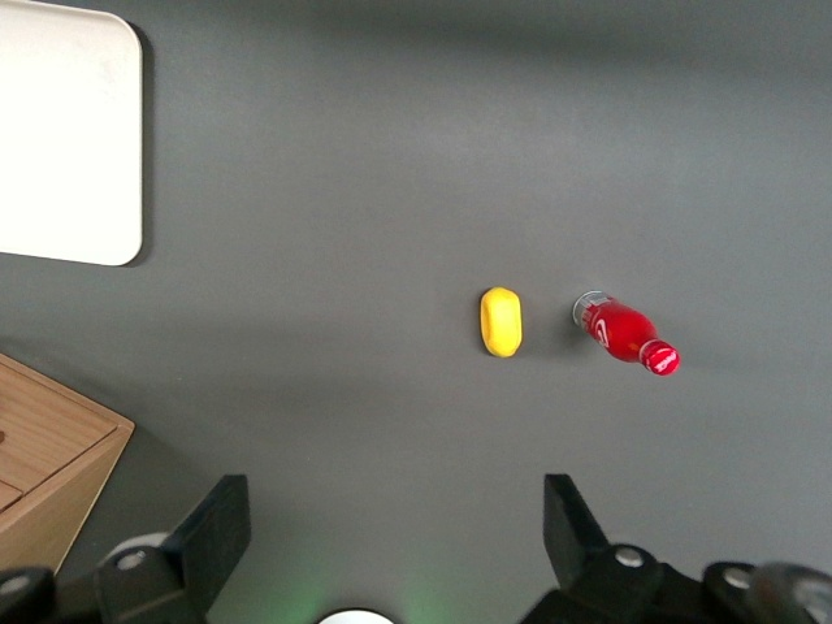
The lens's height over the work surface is 58.5 cm.
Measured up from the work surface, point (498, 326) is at 4.5 cm.
